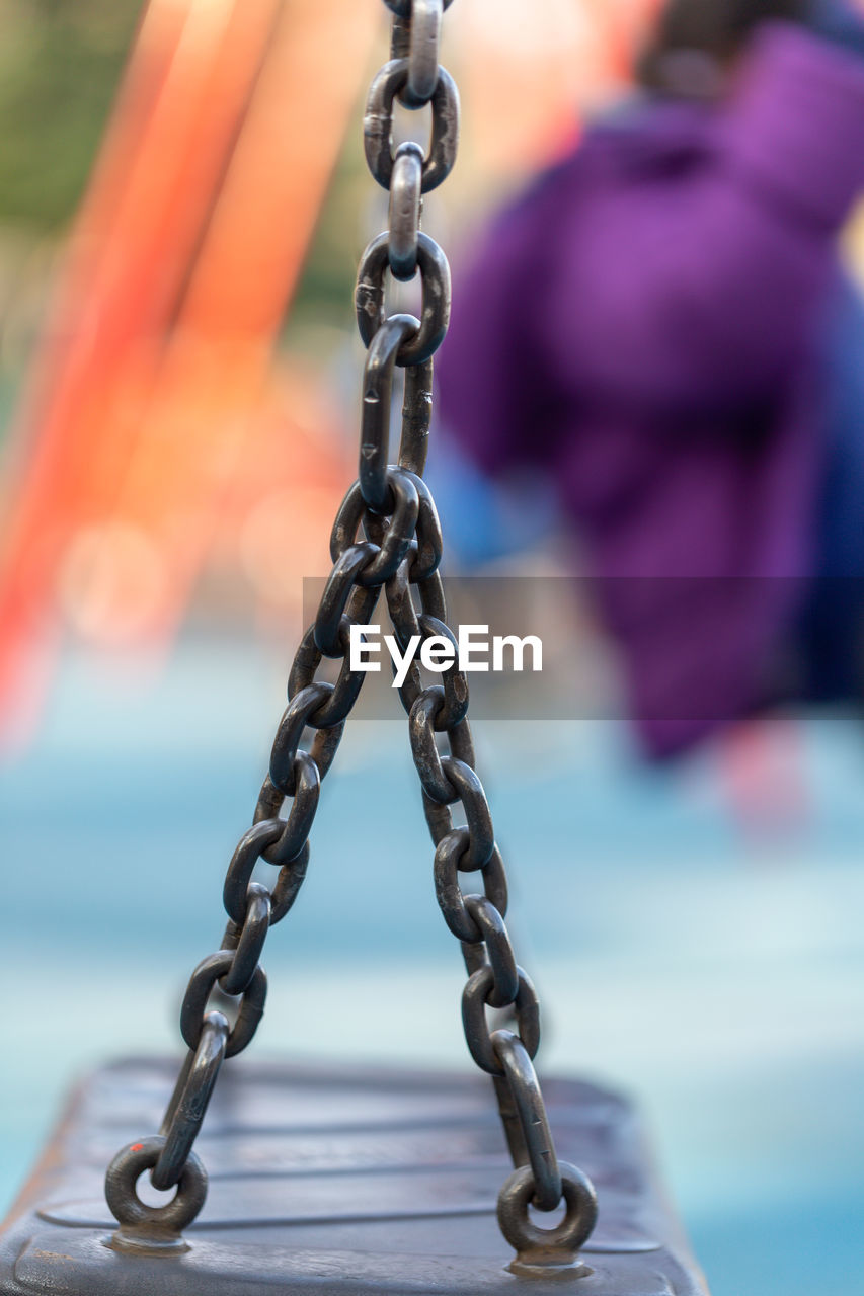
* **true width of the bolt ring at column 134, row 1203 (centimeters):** 3
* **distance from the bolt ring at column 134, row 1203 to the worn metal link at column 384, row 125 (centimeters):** 32
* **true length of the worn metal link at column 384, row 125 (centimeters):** 4
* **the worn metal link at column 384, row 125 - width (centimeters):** 3
